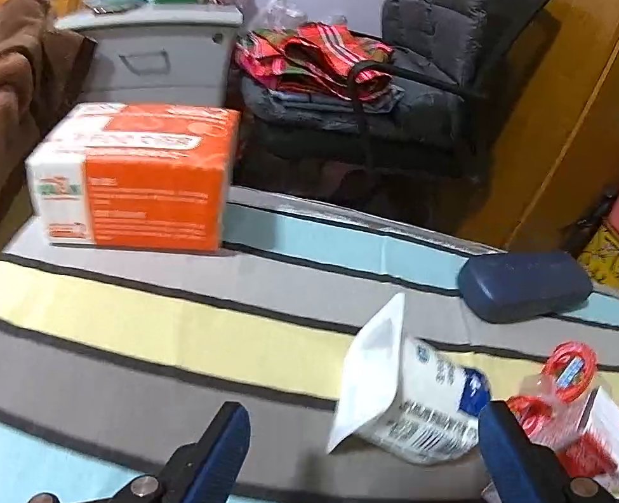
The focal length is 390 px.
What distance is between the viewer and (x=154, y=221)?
8.65 inches

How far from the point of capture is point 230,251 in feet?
0.82

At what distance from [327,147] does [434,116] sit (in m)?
0.22

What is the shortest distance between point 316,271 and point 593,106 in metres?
0.69

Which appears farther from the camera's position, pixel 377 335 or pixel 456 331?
pixel 456 331

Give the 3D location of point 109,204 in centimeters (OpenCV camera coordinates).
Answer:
(-11.7, -3.0, 20.8)

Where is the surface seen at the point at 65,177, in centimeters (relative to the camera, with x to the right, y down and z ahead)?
(-14.1, -4.7, 19.2)

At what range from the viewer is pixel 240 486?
139mm

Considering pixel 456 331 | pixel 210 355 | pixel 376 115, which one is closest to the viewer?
pixel 210 355

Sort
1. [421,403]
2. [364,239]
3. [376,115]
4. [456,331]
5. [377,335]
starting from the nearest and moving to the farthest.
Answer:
[421,403] < [377,335] < [456,331] < [364,239] < [376,115]

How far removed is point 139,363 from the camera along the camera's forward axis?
0.17m

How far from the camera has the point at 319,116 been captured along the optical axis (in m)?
0.66

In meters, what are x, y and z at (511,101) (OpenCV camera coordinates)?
(0.432, -0.351, 0.746)

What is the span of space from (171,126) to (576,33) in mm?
778

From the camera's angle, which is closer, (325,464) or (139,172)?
(325,464)

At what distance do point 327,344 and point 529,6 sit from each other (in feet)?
2.42

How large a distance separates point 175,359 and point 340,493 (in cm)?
10.1

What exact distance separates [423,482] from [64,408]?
17.3 cm

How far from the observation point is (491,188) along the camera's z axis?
823 mm

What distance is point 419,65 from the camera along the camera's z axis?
29.26 inches

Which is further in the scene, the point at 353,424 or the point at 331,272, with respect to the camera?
the point at 331,272

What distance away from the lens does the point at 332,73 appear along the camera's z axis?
61.1cm

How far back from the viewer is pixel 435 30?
0.66 meters
